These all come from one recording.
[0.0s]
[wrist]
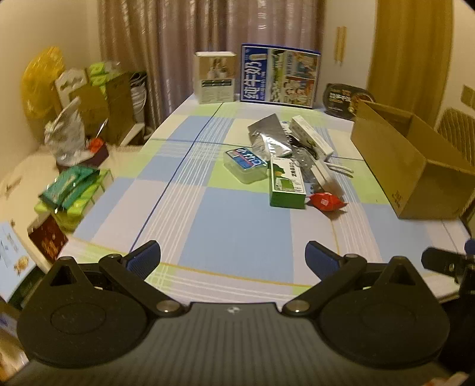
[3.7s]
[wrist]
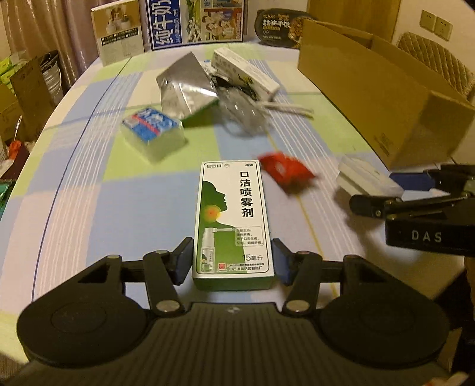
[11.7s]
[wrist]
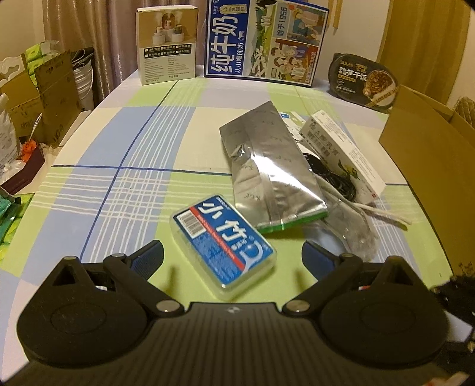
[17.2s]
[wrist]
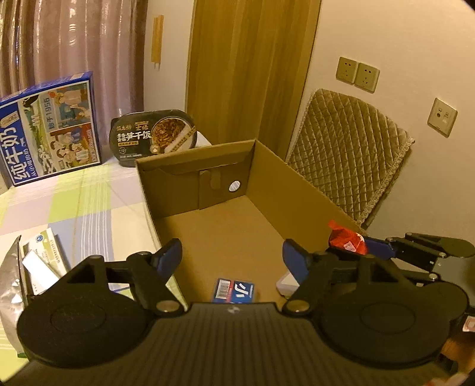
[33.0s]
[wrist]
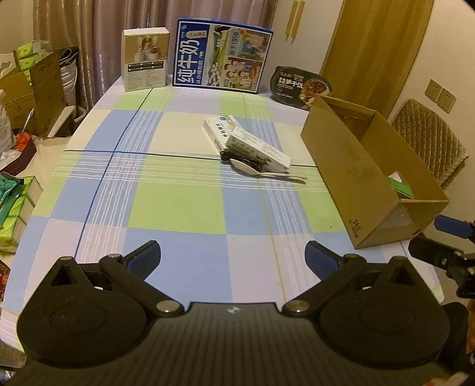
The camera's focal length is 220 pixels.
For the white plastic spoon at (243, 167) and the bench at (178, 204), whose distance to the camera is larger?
the white plastic spoon
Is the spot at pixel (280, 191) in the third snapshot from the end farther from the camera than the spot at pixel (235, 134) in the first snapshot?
no
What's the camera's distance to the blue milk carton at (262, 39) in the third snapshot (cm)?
42.6 centimeters
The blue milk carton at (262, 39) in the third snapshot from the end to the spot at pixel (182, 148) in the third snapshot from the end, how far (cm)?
34.5 centimeters
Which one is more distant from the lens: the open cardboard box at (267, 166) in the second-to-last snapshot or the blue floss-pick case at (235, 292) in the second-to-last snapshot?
the open cardboard box
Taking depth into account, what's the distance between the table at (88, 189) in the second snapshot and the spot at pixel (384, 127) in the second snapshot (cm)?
39.0 centimeters
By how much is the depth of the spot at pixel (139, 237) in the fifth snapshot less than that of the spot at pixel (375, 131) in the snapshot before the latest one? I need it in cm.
28.2 centimeters
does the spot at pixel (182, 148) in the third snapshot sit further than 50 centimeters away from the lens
no
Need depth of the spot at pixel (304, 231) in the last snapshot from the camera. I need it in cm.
35.2 centimeters
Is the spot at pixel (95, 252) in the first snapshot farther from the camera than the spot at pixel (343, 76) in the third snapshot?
no
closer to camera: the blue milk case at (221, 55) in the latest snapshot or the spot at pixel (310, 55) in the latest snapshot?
the blue milk case at (221, 55) in the latest snapshot
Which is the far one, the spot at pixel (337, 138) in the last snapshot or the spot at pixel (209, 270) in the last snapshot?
the spot at pixel (337, 138) in the last snapshot
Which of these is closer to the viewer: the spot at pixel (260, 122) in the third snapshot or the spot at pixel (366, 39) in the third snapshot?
the spot at pixel (260, 122) in the third snapshot
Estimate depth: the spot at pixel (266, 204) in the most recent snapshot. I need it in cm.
37.7 centimeters
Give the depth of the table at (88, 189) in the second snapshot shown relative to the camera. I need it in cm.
22.5 centimeters
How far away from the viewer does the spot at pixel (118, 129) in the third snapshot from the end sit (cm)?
31.6 centimeters
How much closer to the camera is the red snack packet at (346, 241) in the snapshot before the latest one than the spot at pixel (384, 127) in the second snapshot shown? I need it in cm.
5.7 centimeters
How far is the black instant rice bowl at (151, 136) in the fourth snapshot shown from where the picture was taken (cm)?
48.2 centimeters
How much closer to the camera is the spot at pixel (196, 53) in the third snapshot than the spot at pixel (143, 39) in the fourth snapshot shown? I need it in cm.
55.0 centimeters
